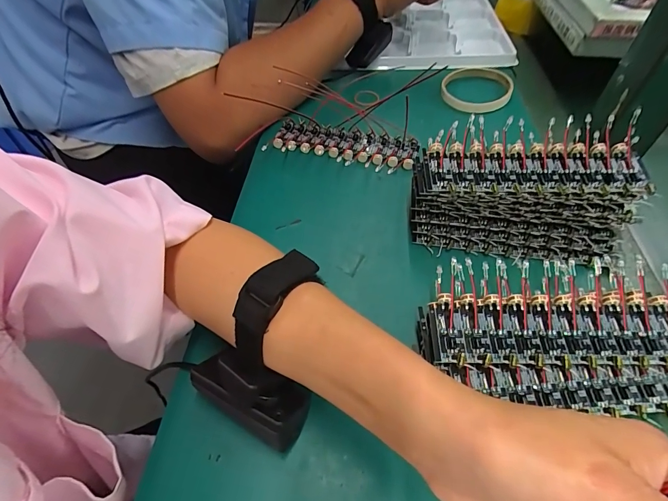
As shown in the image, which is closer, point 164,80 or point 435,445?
point 435,445

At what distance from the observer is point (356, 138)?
402 millimetres

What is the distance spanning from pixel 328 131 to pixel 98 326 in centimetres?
30.1

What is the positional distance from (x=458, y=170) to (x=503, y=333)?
0.401 feet

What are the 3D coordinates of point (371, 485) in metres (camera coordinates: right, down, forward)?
(0.021, 0.136, 0.209)

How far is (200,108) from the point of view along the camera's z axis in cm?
37.8

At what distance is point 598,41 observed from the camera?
1.368ft

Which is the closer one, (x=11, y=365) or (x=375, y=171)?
(x=11, y=365)

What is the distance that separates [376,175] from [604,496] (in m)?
0.302

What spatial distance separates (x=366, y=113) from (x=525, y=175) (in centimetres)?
17.7

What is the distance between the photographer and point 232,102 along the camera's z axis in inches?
14.14

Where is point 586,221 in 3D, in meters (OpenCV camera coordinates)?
(0.197, -0.023, 0.283)

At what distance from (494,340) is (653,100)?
22.3 cm

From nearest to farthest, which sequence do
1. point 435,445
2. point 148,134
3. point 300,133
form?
point 435,445, point 300,133, point 148,134

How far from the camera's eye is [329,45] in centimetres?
50.9

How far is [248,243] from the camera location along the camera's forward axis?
235 mm

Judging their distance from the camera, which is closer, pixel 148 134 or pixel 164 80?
pixel 164 80

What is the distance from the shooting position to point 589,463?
0.355 ft

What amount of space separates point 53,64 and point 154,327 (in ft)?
1.666

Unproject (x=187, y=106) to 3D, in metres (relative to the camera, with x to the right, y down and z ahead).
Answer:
(-0.154, -0.152, 0.382)

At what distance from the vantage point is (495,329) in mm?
232

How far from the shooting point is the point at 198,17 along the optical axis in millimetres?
364

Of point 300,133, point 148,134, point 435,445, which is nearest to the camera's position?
point 435,445
